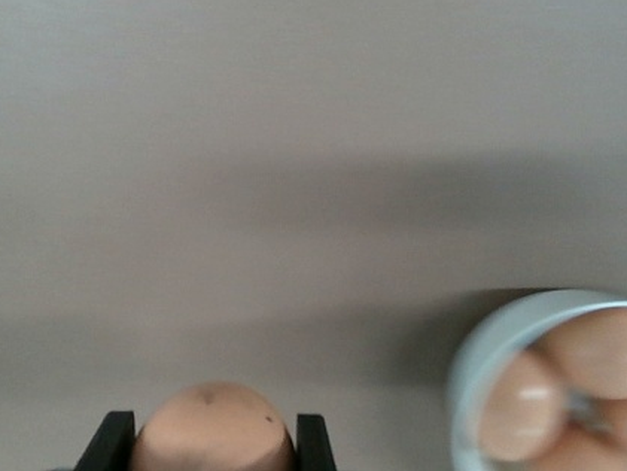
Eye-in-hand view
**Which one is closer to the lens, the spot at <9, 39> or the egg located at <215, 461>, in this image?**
Looks like the egg located at <215, 461>.

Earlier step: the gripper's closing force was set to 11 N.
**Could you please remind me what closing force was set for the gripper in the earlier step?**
The gripper's closing force was set to 11 N.

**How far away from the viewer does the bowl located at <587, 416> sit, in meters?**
The bowl located at <587, 416> sits about 0.272 m away.

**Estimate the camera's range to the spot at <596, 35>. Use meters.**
Estimated at 0.257 m.

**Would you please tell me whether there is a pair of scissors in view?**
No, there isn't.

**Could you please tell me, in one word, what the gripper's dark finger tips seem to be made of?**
Rubber

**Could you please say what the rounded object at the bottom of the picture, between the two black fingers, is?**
It looks like a brown egg.

